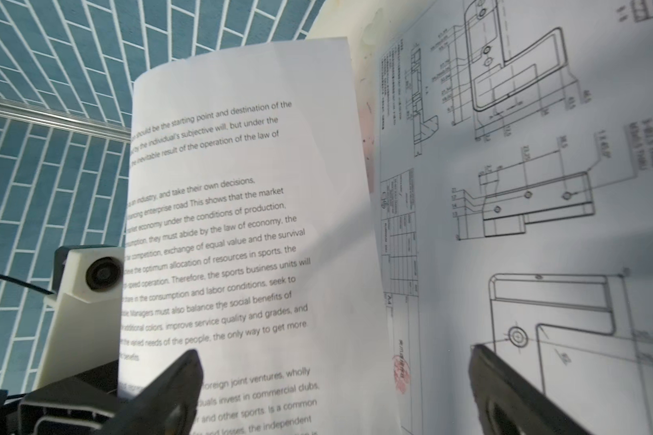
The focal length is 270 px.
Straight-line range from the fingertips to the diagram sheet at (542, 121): 14.1 cm.
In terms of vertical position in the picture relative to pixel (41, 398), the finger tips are further up.
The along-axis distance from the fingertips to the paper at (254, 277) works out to 3.0 cm.
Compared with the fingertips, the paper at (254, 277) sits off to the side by 3.2 cm left.
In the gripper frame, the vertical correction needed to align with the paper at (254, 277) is 0.8 cm up.
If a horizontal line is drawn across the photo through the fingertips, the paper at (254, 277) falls above it.
